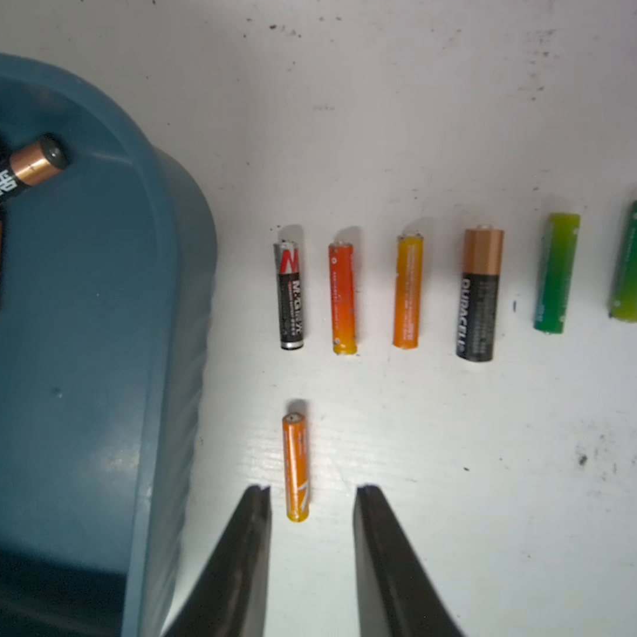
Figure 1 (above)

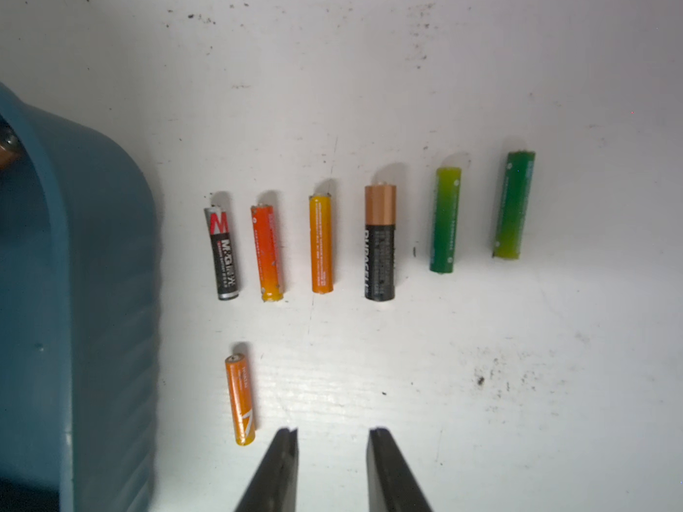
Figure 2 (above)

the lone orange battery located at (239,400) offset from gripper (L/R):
Left 43mm.
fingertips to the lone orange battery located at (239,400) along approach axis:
56mm.
